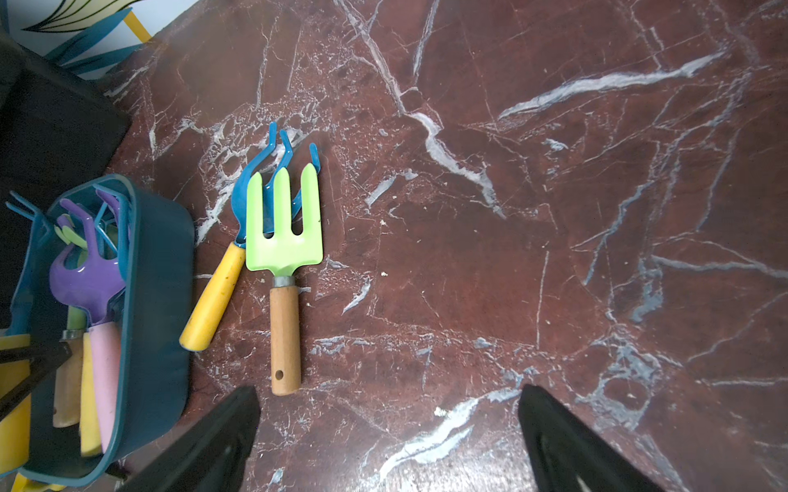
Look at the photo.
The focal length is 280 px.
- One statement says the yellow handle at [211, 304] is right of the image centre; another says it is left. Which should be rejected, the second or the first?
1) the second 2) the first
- 2)
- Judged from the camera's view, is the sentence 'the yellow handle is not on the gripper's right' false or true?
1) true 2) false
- 1)
